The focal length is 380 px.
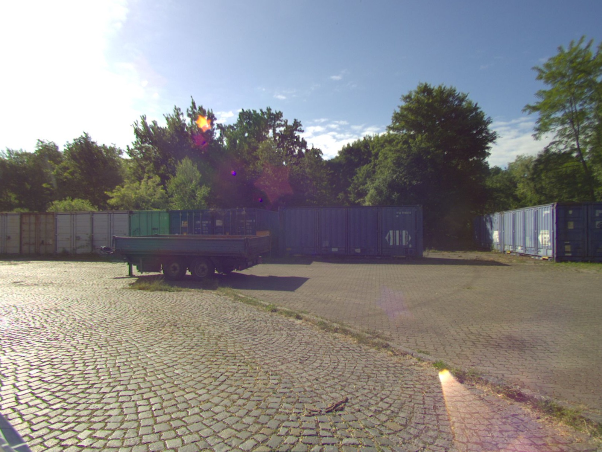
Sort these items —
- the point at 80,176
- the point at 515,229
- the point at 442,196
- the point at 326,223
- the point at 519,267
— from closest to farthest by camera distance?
the point at 519,267 → the point at 326,223 → the point at 515,229 → the point at 442,196 → the point at 80,176

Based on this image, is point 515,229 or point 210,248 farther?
point 515,229

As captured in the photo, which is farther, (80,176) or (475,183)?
(80,176)

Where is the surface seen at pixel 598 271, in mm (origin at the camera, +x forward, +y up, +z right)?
(12676, -1439, 9715)

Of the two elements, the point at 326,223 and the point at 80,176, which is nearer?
the point at 326,223

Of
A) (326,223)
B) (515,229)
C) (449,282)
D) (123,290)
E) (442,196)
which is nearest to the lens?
(123,290)

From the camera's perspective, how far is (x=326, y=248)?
62.4ft

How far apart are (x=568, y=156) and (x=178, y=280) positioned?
29401 millimetres

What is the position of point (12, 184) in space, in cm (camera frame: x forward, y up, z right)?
(4594, 506, -3636)

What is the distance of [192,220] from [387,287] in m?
12.8

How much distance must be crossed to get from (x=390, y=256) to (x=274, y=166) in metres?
27.7

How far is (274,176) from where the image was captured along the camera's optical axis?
42.9m

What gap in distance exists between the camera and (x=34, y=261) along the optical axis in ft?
61.6

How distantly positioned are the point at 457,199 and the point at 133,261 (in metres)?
26.4

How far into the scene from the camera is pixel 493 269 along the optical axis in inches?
537

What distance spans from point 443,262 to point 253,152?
31441mm

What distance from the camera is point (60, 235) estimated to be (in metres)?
21.3

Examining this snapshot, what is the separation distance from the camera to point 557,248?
55.7 ft

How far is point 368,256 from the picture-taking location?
1865 centimetres

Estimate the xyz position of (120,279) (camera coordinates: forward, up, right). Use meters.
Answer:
(12.10, -1.71, -5.91)

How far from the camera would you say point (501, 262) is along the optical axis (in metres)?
16.0

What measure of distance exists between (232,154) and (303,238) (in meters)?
27.2

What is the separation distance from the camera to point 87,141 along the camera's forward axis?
141ft
